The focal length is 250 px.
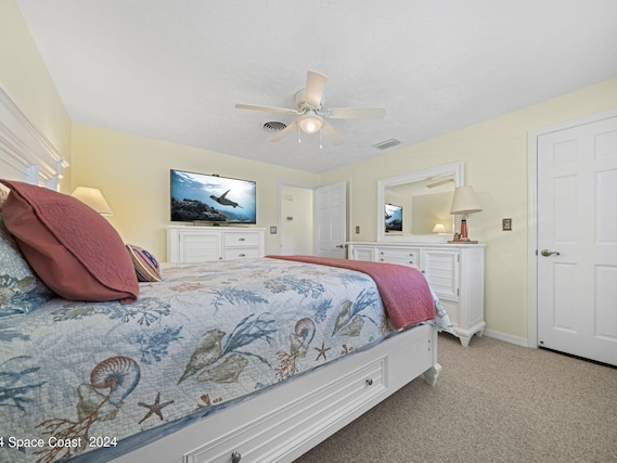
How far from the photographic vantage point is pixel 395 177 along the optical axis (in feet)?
11.6

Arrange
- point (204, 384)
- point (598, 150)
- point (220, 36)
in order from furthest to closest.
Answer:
point (598, 150)
point (220, 36)
point (204, 384)

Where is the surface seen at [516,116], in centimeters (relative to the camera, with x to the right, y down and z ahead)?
(207, -115, 243)

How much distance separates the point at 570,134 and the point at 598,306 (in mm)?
1468

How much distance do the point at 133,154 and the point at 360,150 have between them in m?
2.95

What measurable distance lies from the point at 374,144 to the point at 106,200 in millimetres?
3400

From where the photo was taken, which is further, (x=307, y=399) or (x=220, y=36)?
(x=220, y=36)

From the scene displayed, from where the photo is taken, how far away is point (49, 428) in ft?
1.87

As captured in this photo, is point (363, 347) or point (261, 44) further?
point (261, 44)

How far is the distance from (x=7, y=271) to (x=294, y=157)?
11.4 ft

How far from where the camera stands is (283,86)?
2.05 metres

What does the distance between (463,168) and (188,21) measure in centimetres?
288

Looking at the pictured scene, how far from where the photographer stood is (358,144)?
3.32m

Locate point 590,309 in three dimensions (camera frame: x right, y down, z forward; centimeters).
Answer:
(235, 65, 203)

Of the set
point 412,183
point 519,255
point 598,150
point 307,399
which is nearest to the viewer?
point 307,399

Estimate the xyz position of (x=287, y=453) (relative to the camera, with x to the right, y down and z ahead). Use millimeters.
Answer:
(-81, 879, 980)

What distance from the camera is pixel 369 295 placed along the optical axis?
129 cm

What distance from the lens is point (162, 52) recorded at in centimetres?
171

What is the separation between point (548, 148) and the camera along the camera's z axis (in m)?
2.25

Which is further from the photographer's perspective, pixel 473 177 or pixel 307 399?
pixel 473 177

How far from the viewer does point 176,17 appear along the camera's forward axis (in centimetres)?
146

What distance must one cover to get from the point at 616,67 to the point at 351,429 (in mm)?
3136

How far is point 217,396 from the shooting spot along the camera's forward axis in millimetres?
807
